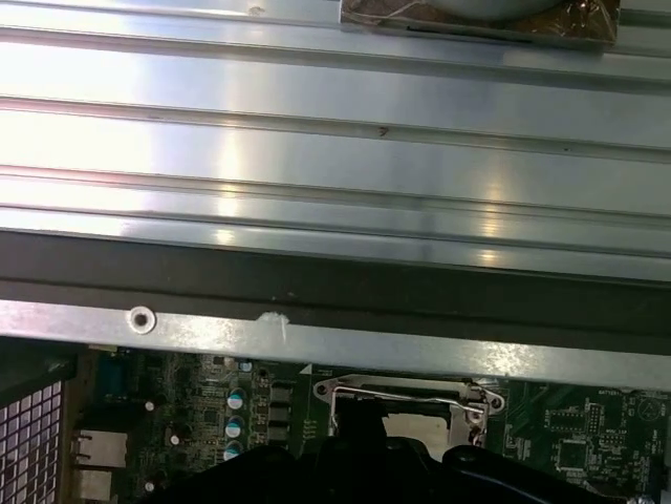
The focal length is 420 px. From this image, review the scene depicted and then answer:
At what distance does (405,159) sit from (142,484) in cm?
23.6

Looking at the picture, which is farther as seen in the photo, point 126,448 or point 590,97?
point 590,97

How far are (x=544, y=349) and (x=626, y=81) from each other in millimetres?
254

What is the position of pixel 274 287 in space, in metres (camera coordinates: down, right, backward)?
(0.005, -0.011, -0.072)

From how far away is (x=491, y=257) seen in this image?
251 millimetres

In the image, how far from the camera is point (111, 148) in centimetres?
24.6

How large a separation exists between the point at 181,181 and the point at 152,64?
71 mm

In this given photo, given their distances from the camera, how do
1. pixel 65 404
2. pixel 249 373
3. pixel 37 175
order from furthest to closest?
1. pixel 37 175
2. pixel 249 373
3. pixel 65 404

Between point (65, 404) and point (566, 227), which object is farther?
point (566, 227)

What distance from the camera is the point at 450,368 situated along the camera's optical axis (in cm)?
7.3

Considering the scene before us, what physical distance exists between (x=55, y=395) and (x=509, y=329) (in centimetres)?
19.6

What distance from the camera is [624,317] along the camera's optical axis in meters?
0.07

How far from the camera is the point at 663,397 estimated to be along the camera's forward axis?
226mm

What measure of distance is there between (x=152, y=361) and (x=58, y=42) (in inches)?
7.72

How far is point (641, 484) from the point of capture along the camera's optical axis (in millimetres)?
227

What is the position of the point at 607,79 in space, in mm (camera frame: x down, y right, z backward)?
(-107, 165, -248)

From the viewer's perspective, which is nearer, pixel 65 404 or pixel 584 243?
pixel 65 404

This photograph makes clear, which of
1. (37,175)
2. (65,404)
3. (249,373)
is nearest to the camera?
(65,404)

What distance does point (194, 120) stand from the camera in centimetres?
24.7

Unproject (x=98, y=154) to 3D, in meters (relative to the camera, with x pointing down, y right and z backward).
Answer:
(-0.061, -0.142, -0.246)

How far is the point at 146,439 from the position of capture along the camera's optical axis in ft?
0.73

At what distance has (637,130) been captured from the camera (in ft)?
0.81

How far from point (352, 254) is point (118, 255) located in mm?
186
